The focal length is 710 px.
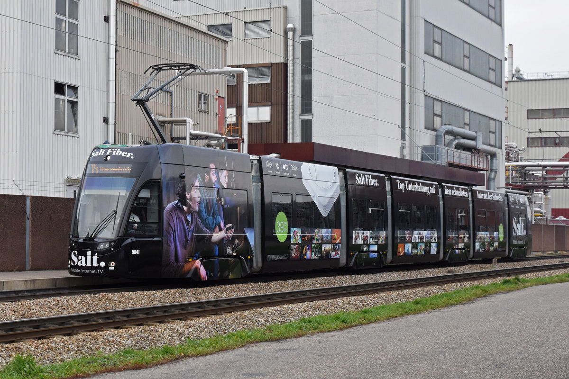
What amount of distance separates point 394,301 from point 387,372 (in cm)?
857

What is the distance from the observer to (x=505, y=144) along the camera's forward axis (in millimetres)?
66875

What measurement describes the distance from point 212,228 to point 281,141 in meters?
27.9

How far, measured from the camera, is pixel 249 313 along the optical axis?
1236 centimetres

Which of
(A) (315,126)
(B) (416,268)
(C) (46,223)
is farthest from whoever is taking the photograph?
(A) (315,126)

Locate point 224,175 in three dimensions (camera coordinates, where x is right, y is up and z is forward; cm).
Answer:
(-149, 35, 1772)

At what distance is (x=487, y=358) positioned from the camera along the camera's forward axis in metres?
8.05

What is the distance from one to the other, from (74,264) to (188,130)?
14411 mm

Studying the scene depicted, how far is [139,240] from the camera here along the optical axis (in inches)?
607

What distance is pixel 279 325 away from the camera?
11.4 metres

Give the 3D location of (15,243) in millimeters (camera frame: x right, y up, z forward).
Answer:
(-7117, -1436, 18812)

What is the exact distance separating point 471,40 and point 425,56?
340 inches

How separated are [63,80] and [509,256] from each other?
2213cm

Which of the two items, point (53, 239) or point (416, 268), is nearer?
point (53, 239)

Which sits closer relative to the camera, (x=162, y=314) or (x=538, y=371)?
(x=538, y=371)

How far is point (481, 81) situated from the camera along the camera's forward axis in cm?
5525

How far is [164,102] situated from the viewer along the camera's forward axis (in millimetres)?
31172

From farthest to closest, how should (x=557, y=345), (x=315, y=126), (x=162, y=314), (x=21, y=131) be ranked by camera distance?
(x=315, y=126)
(x=21, y=131)
(x=162, y=314)
(x=557, y=345)

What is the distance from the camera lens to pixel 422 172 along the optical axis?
41.1 meters

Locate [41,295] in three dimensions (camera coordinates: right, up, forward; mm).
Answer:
(-4883, -2134, 14320)

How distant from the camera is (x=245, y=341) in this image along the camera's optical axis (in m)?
9.73

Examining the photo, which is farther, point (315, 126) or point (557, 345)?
point (315, 126)

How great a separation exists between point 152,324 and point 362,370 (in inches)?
174
